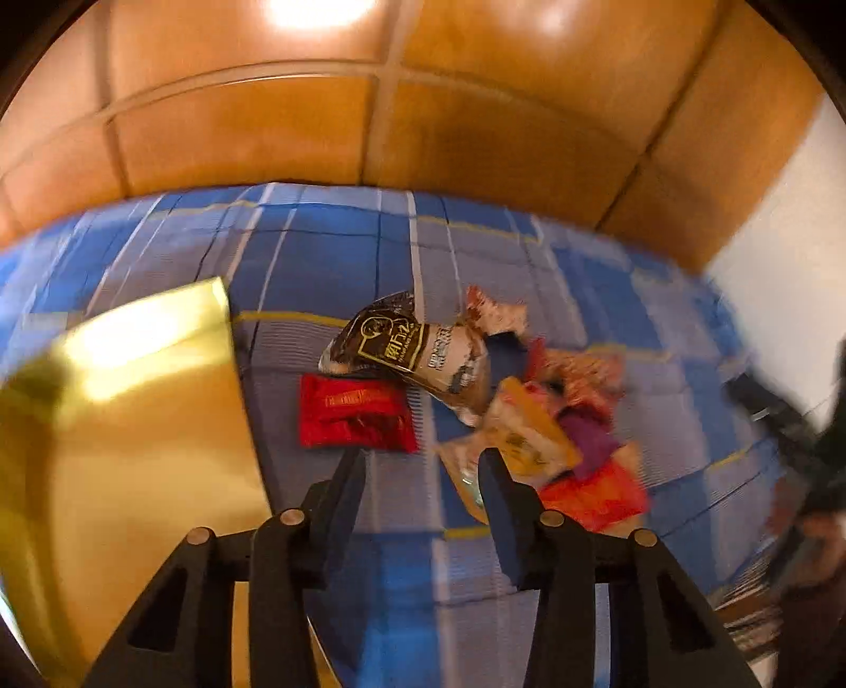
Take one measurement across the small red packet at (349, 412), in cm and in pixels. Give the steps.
Physical size ≈ 7.7 cm
Edge pixels: (298, 410), (412, 415)
Size in the image = √((412 - 298)² + (415 - 410)²) = 114 px
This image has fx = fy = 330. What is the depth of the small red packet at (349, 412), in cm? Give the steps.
Distance = focal length × physical size / size in the image = 330 × 7.7 / 114 = 22.3 cm
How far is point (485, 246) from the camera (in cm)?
34.6
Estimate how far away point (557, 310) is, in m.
0.322
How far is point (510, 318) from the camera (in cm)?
26.4
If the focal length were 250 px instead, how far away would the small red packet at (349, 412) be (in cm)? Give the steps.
Distance = focal length × physical size / size in the image = 250 × 7.7 / 114 = 16.9 cm
